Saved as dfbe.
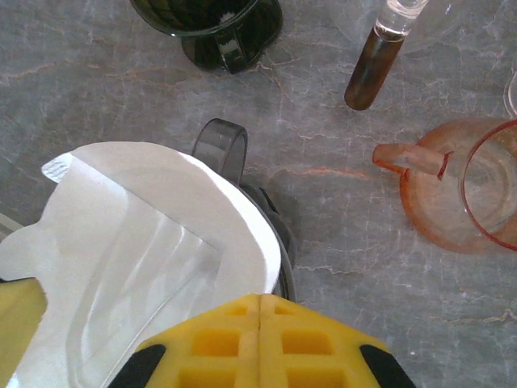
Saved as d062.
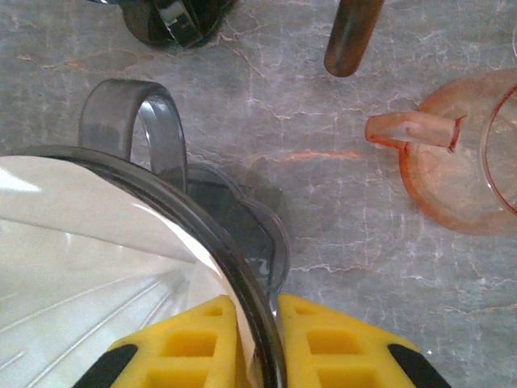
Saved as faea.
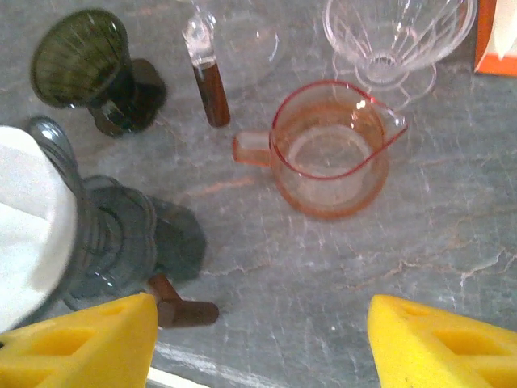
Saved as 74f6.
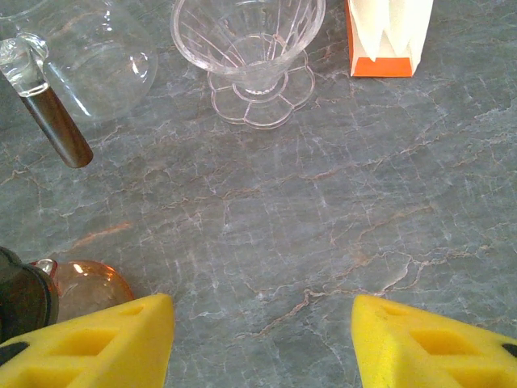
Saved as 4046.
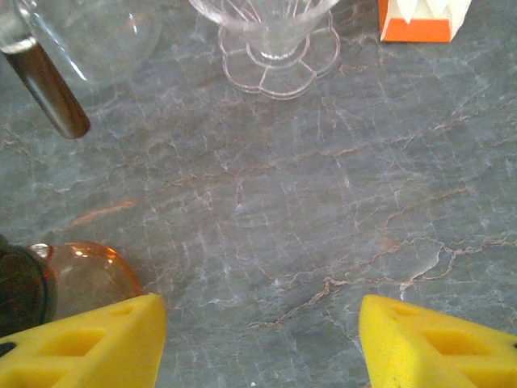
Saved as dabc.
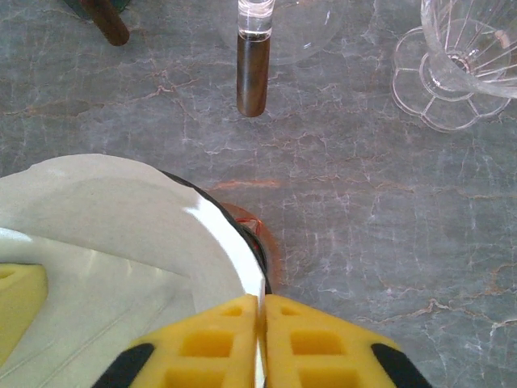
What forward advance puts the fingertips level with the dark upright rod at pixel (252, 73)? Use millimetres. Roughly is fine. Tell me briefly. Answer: Approx. 151 millimetres.
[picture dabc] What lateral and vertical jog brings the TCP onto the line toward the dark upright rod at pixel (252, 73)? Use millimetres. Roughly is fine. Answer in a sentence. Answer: Move the gripper 7 millimetres to the left and 52 millimetres up.
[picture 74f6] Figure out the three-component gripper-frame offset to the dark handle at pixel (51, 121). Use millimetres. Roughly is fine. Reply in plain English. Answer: Estimate: 149 millimetres to the left, 20 millimetres up and 152 millimetres forward.
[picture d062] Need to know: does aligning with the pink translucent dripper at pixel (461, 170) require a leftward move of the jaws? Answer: no
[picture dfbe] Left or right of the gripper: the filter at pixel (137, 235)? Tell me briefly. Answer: That's left.
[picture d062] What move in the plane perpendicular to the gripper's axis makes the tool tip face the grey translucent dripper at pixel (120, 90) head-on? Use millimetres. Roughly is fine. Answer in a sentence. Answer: Move the gripper 39 millimetres to the left and 60 millimetres up.
